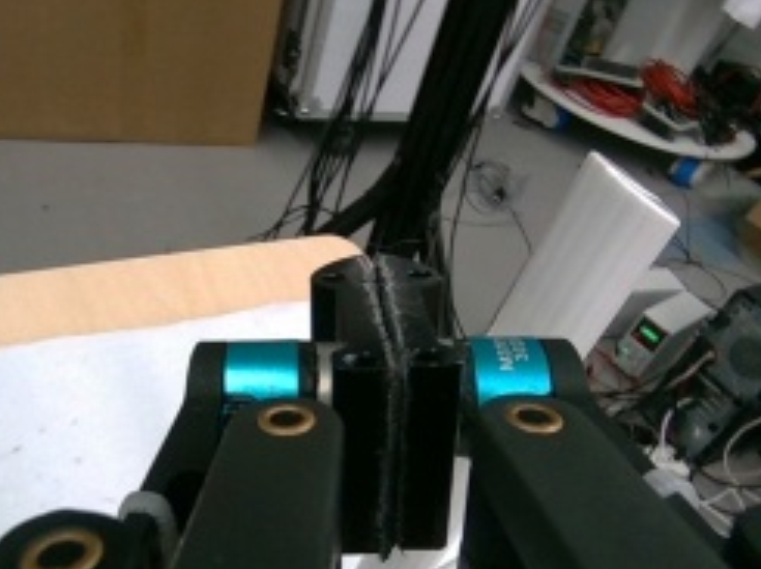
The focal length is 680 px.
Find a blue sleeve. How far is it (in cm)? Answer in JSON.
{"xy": [517, 368], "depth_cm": 9.1}
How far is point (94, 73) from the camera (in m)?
1.644
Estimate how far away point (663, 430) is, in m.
1.398
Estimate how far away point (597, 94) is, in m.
2.388
